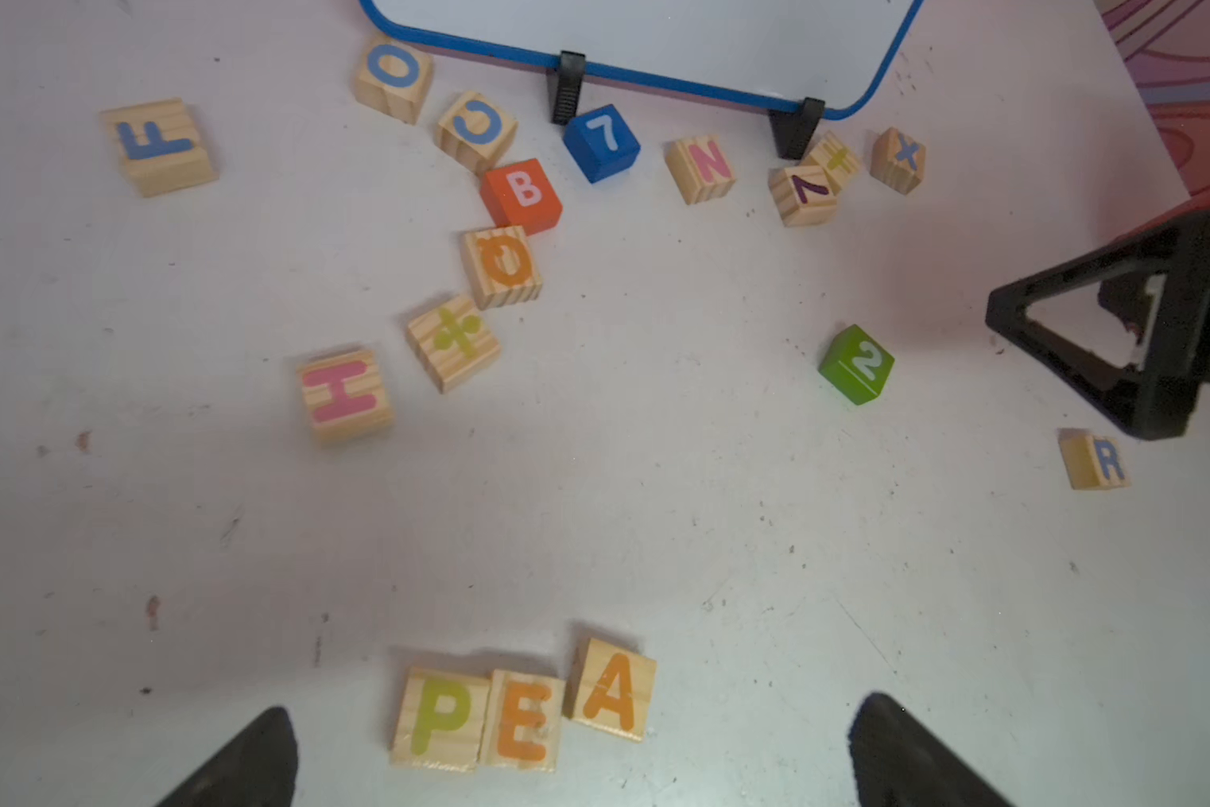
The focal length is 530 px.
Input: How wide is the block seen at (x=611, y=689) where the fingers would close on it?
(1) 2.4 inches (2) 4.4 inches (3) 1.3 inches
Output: 3
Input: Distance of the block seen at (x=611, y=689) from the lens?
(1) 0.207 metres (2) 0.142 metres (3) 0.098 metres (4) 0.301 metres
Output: 1
